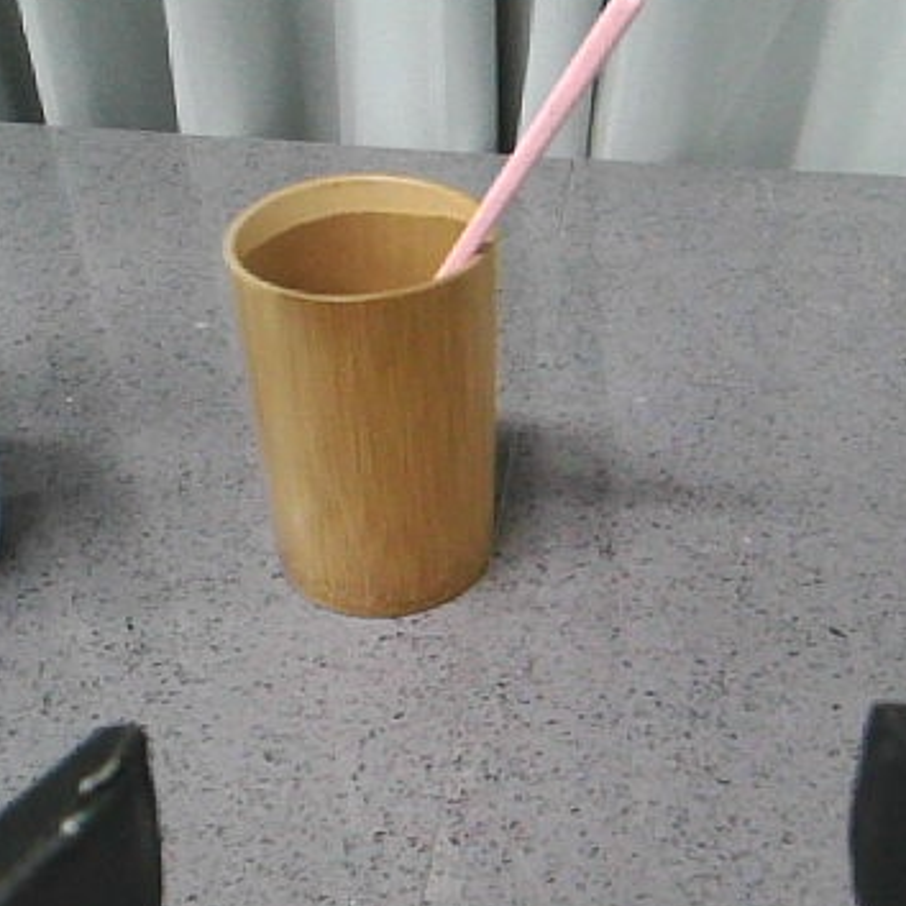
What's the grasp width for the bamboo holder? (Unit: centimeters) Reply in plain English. The bamboo holder is approximately 7.6 centimeters in width.
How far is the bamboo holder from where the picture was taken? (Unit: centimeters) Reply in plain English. The z-distance from the camera to the bamboo holder is 36.9 centimeters.
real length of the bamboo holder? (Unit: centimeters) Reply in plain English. The span of the bamboo holder along its longest direction is 14.5 centimeters.
